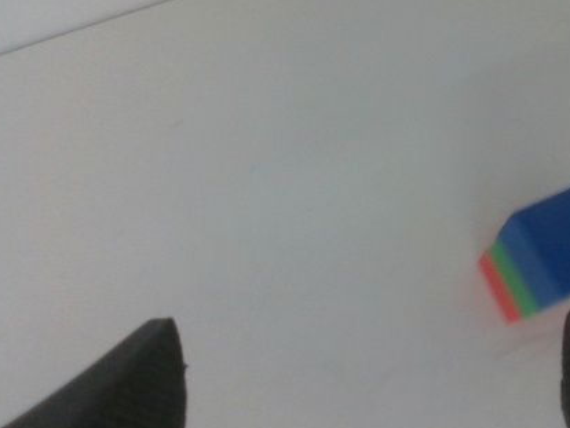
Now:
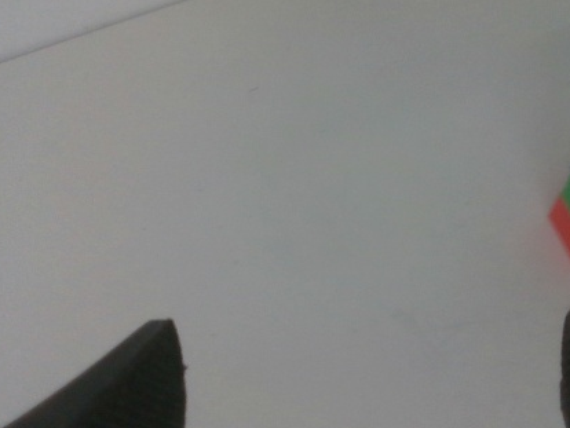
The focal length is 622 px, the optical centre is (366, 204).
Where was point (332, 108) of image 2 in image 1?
[264, 140]
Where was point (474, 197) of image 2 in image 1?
[406, 240]
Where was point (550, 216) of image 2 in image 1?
[479, 264]
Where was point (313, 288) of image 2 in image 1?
[241, 334]
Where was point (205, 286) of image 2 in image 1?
hidden
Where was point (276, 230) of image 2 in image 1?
[203, 271]
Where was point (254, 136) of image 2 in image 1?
[181, 169]
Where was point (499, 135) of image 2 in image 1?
[432, 175]
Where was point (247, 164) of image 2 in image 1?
[173, 199]
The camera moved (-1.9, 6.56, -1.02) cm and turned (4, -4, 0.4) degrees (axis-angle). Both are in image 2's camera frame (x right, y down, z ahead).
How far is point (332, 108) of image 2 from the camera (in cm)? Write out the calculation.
Same point in image 1: (264, 140)
Lens distortion: small
Without the rotation = (264, 140) rotated by (-4, 4, -0.4) degrees = (308, 185)
Parallax in y = 185 - 108 = 77 px
Pixels from centre = 185 - 204 = -19 px
Depth = (focal length · move down - pixels from centre · move ahead) / parallax = (622 · 6.56 - (-19) · (-1.02)) / 77 = (4080.32 - 19.38) / 77 = 4060.94 / 77 = 52.7 cm
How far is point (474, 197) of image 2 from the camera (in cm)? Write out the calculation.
Same point in image 1: (406, 240)
Lens distortion: small
Without the rotation = (406, 240) rotated by (-4, 4, -0.4) degrees = (451, 284)
Parallax in y = 284 - 197 = 87 px
Pixels from centre = 284 - 204 = 80 px
Depth = (focal length · move down - pixels from centre · move ahead) / parallax = (622 · 6.56 - 80 · (-1.02)) / 87 = (4080.32 - (-81.6)) / 87 = 4161.92 / 87 = 47.8 cm
